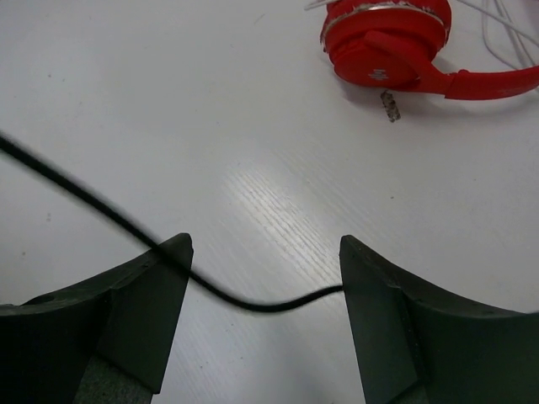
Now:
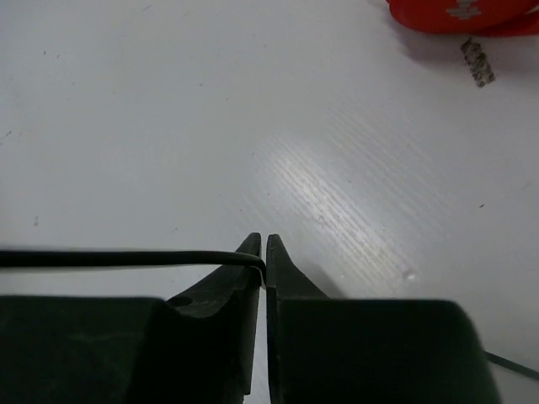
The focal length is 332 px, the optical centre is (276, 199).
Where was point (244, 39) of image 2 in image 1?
[229, 78]
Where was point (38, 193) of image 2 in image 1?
[49, 194]
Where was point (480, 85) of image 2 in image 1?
[392, 121]
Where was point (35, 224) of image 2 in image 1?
[47, 219]
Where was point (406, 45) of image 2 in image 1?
[346, 91]
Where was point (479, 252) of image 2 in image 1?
[390, 228]
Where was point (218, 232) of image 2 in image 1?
[212, 221]
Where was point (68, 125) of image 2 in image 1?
[76, 138]
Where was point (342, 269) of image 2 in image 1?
[303, 243]
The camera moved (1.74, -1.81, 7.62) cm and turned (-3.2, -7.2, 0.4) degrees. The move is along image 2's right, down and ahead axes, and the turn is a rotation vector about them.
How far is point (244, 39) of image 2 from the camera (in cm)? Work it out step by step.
Same point in image 1: (229, 78)
Lens distortion: small
Corrected for the turn = (229, 78) rotated by (3.2, 7.2, -0.4) degrees = (270, 58)
Parallax in x = 270 - 244 = 26 px
Pixels from centre = 270 - 276 = -6 px
Depth = (focal length × move right - pixels from centre × move ahead) / parallax = (332 × 1.74 - (-6) × 7.62) / 26 = (577.68 - (-45.72)) / 26 = 623.4 / 26 = 24.0 cm
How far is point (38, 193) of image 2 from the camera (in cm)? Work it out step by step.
Same point in image 1: (49, 194)
Lens distortion: small
Corrected for the turn = (49, 194) rotated by (3.2, 7.2, -0.4) degrees = (105, 178)
Parallax in x = 105 - 38 = 67 px
Pixels from centre = 105 - 276 = -171 px
Depth = (focal length × move right - pixels from centre × move ahead) / parallax = (332 × 1.74 - (-171) × 7.62) / 67 = (577.68 - (-1303.02)) / 67 = 1880.7 / 67 = 28.1 cm
